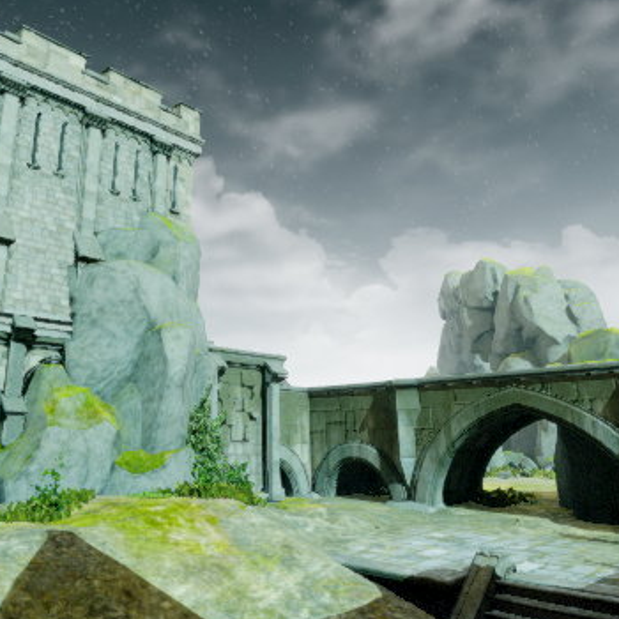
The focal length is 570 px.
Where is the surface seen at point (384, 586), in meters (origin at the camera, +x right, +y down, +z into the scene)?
(1.51, 5.82, 12.63)

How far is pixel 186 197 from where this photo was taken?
947 inches

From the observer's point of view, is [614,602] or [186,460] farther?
[186,460]

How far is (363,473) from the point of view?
92.2ft

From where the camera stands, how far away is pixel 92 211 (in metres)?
20.1

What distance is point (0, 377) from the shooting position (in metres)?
16.8

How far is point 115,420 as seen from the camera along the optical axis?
58.5ft

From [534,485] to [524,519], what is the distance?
13.7 meters

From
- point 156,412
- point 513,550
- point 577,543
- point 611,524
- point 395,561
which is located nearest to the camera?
point 395,561

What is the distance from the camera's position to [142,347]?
1888 centimetres

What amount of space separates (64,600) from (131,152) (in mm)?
17175

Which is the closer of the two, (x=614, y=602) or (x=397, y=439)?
(x=614, y=602)

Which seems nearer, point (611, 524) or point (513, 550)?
point (513, 550)

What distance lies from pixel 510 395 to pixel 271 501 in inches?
410

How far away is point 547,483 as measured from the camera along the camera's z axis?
3447cm

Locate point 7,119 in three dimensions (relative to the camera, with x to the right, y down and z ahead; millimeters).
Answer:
(-10394, -6547, 18132)

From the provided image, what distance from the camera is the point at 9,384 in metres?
16.7

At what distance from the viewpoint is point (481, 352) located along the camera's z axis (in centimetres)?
6231

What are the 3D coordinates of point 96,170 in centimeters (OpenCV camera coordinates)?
(-815, -530, 2050)

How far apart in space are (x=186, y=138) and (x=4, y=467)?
1513cm

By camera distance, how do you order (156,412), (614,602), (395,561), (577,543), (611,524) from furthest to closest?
(611,524), (156,412), (577,543), (395,561), (614,602)

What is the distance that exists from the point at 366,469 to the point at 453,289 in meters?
44.7

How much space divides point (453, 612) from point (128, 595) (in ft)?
20.0
